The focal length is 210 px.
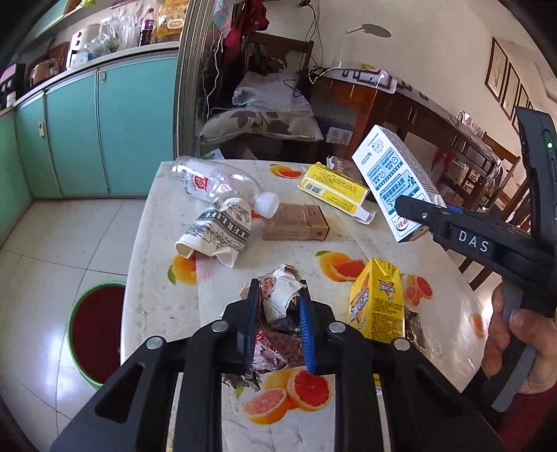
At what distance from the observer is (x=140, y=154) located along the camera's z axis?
77.9 centimetres

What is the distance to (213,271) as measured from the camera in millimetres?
225

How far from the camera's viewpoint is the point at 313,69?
888 millimetres

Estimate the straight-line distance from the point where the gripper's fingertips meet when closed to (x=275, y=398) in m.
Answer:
0.102

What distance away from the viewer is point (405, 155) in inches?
6.57

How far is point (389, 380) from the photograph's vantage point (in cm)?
5.4

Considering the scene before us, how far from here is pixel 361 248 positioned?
0.993 ft

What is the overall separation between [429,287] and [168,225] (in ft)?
1.298

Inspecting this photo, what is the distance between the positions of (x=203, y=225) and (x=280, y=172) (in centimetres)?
25.5

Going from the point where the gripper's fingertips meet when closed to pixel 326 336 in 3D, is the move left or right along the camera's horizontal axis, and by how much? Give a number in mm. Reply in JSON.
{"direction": "right", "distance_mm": 19}

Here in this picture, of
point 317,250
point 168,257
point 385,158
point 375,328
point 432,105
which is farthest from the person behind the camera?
point 432,105

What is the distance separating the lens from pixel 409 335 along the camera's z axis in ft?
0.562

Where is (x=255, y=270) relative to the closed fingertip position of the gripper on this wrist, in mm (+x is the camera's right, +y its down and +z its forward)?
(-27, 6, 107)

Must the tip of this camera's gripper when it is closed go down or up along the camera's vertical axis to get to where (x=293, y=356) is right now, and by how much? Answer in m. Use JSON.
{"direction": "down", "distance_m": 0.032}

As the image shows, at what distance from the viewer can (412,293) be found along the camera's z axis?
252 mm

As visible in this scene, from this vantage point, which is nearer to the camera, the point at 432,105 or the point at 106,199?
the point at 432,105

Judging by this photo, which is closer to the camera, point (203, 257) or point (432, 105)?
point (203, 257)

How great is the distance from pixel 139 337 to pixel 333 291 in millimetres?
211

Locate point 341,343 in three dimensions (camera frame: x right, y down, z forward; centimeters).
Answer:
(2.3, 4.0, 6.9)

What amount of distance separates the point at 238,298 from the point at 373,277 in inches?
5.27

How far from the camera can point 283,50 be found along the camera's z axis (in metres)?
0.912

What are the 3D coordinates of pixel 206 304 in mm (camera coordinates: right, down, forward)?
(-71, 69, 194)

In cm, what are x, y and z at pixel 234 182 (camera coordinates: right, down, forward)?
(-5.7, -6.6, 26.3)

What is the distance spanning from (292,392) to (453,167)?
6.882ft

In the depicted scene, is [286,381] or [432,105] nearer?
[286,381]

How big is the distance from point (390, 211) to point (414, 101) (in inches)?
21.41

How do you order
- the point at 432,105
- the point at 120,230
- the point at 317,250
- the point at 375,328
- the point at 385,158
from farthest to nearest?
1. the point at 120,230
2. the point at 432,105
3. the point at 317,250
4. the point at 385,158
5. the point at 375,328
